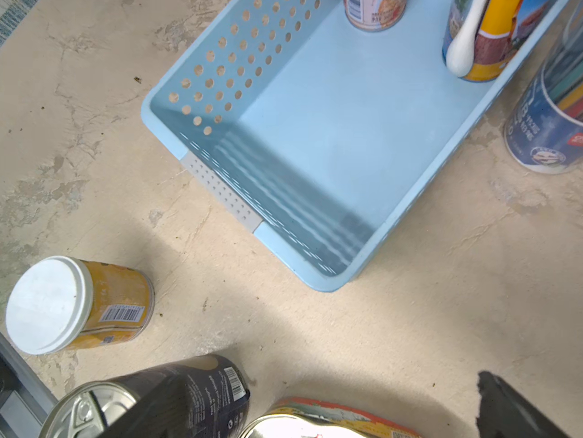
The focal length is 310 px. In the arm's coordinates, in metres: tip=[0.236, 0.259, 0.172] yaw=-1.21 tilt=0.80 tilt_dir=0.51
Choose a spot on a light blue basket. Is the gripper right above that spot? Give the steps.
Light blue basket: at (317, 117)
Spot straight below the gripper: (364, 358)
Offset right in the image ≈ -0.041 m
Offset up in the image ≈ 0.210 m
Image right, in the arm's axes = (cos(yaw), sin(yaw)) = (cos(-1.21), sin(-1.21)) = (0.353, -0.936)
Image up, in the arm's axes = (-sin(yaw), cos(yaw)) = (0.936, 0.353)
Move = offset right × image right + offset up × image up = -0.041 × (0.353, -0.936) + 0.210 × (0.936, 0.353) = (0.182, 0.113) m
Goal = tip + move = (0.236, 0.259) + (0.182, 0.113) = (0.418, 0.372) m
Length of the move = √(0.182² + 0.113²) = 0.214 m
Lined up (within 0.02 m)? 0.214 ≥ 0.02, so no
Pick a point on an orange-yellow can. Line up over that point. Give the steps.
Orange-yellow can: at (78, 304)
Spot straight below the gripper: (364, 358)
Offset right in the image ≈ -0.204 m
Offset up in the image ≈ 0.035 m
Image right, in the arm's axes = (cos(yaw), sin(yaw)) = (cos(-1.21), sin(-1.21)) = (0.353, -0.936)
Image up, in the arm's axes = (-sin(yaw), cos(yaw)) = (0.936, 0.353)
Move = offset right × image right + offset up × image up = -0.204 × (0.353, -0.936) + 0.035 × (0.936, 0.353) = (-0.039, 0.203) m
Goal = tip + move = (0.236, 0.259) + (-0.039, 0.203) = (0.197, 0.462) m
Length of the move = √((-0.039)² + 0.203²) = 0.207 m
Already lined up (within 0.02 m)? 0.207 ≥ 0.02, so no
